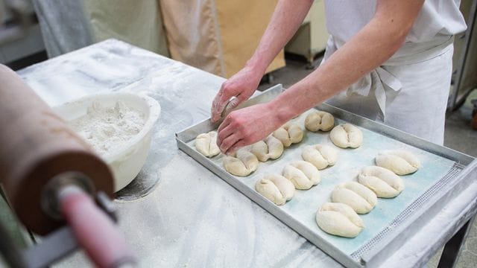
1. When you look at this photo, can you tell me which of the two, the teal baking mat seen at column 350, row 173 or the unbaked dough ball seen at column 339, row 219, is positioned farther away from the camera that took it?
The teal baking mat
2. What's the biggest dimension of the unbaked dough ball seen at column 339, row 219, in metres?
0.087 m
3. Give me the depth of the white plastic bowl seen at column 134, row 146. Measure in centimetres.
90.7 cm
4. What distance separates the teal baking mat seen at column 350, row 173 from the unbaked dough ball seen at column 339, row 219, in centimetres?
17.4 cm
